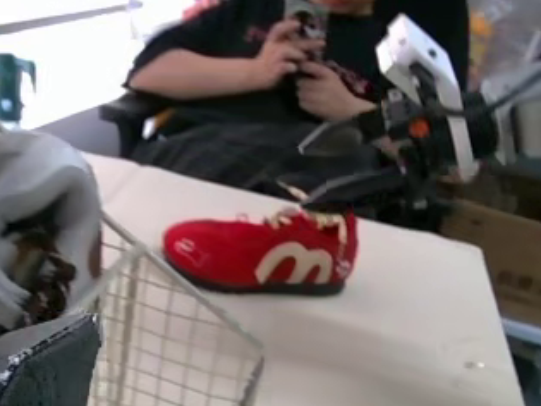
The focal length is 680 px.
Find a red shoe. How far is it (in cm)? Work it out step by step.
Location: (299, 252)
Edge pixels: (163, 246), (355, 254)
Size in the image = sqrt((355 - 163)^2 + (254 - 246)^2) = 192 px
Real size: about 16.1 cm
Depth = focal length * real size / size in the image = 680 * 16.1 / 192 = 57.0 cm
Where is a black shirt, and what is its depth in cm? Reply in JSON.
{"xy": [227, 31], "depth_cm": 128.1}
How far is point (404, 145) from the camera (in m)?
0.473
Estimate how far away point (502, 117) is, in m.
0.459
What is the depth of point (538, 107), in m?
0.445
